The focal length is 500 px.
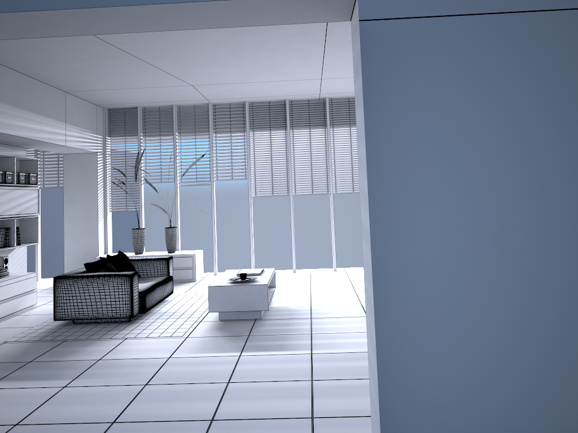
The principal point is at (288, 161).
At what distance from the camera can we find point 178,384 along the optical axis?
142 inches

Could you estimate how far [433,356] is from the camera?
2.46 metres

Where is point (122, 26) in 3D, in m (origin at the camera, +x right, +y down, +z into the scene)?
(-0.85, -0.69, 2.54)

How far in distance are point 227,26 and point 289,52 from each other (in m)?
3.48

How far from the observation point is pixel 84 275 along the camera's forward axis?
17.9 ft

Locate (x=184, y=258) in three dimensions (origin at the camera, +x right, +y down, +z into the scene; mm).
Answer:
(-1699, 1589, 8118)

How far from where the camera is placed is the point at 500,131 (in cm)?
252

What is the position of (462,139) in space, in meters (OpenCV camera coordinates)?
(0.88, -0.11, 2.52)

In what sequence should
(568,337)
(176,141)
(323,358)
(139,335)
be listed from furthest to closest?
(176,141), (139,335), (323,358), (568,337)

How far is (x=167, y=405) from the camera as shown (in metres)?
3.23

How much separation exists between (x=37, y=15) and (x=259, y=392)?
2.68m

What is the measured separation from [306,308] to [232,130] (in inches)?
167

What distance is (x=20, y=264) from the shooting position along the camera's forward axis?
7258 mm

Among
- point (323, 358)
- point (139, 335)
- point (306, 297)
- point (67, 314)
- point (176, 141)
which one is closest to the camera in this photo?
point (323, 358)

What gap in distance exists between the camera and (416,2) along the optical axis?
2.58 meters

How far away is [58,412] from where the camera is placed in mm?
3196

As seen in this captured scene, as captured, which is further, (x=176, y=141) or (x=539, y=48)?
(x=176, y=141)

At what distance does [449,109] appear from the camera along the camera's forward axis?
8.33 feet

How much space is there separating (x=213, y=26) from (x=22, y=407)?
2794mm

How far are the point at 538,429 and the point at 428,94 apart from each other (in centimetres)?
172

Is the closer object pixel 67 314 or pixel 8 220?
pixel 67 314

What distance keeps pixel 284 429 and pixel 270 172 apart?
20.4ft

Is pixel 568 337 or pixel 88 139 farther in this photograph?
pixel 88 139
